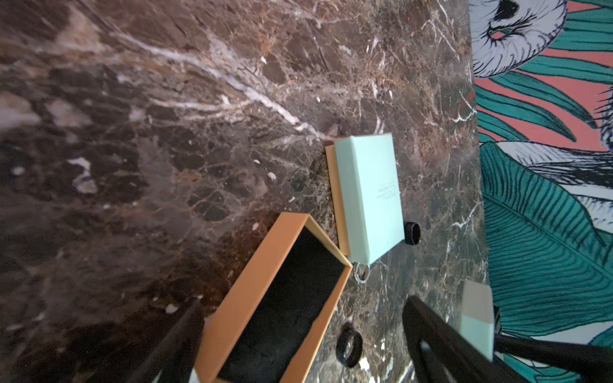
If you want to line up with the tan box located at <224, 327>, is it a left or a right move?
Answer:
left
Quick one: in the hand's frame, is the tan box located at <224, 327> up or down from the tool line, and how far?
Answer:
down 0.6 centimeters
